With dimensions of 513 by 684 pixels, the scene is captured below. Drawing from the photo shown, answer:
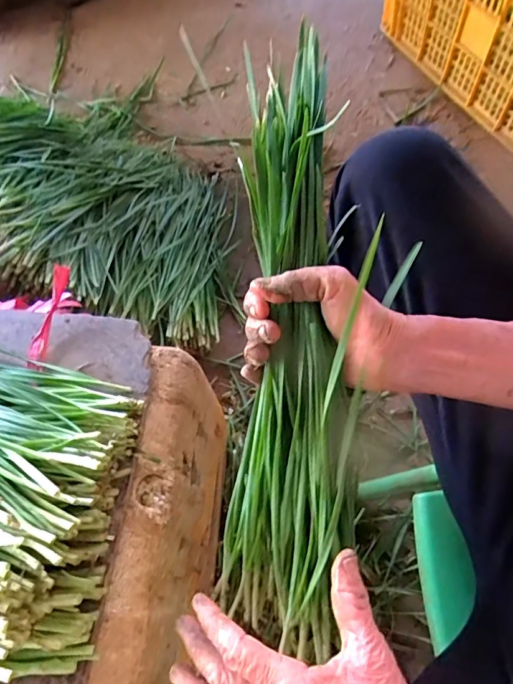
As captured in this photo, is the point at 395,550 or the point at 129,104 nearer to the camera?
the point at 395,550

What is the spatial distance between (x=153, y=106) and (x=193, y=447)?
0.822 metres

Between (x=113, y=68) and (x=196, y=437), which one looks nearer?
(x=196, y=437)

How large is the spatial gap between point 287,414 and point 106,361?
0.711ft

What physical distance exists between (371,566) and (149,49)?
116.7cm

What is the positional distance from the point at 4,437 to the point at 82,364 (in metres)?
0.116

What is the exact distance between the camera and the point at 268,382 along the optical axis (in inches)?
13.06

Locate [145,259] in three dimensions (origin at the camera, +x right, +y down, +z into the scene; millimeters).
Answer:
(-187, -139, 772)

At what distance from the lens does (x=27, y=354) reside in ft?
1.495

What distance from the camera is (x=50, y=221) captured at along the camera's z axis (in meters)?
0.662

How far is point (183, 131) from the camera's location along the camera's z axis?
1018 mm

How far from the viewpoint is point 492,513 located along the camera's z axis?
0.353 m

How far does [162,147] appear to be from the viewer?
947 mm

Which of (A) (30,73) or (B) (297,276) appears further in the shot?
(A) (30,73)

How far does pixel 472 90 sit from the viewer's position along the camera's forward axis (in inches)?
35.17

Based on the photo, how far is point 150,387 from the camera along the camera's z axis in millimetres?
451

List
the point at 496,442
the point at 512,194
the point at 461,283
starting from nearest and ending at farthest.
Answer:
the point at 496,442, the point at 461,283, the point at 512,194

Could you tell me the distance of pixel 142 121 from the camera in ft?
3.316

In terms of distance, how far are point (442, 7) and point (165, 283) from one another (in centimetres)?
74.6

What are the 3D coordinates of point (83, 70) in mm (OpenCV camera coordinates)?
(-402, -631, 1063)

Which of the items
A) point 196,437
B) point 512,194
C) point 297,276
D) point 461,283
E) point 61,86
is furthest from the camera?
point 61,86

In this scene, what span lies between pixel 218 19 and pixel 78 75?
0.416 metres

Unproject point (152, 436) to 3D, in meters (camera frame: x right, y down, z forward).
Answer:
(-0.099, 0.090, 0.435)
